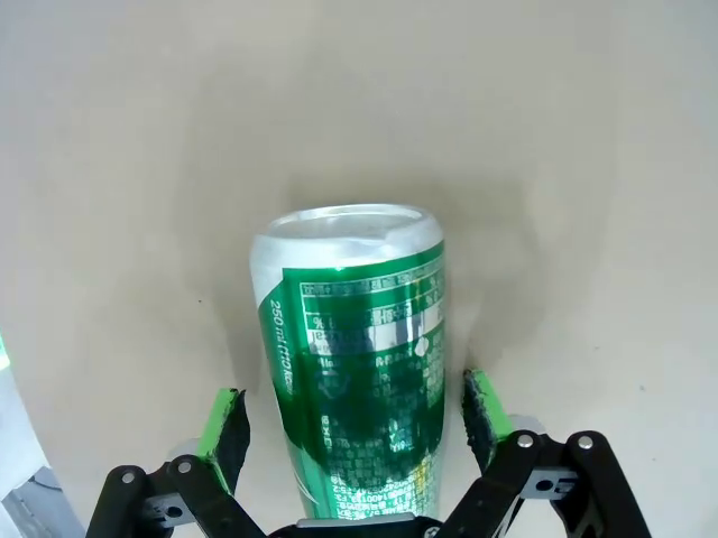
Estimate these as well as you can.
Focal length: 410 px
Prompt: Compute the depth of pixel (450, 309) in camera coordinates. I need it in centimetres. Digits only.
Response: 14.2

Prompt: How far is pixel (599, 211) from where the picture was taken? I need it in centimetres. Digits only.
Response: 12.5

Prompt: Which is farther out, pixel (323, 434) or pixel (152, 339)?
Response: pixel (152, 339)

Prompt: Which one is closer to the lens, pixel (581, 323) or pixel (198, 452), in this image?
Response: pixel (198, 452)

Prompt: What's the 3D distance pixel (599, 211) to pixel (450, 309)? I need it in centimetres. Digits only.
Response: 6.6

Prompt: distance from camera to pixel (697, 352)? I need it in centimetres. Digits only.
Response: 13.8

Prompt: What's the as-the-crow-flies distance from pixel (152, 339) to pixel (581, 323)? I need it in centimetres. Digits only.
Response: 17.7

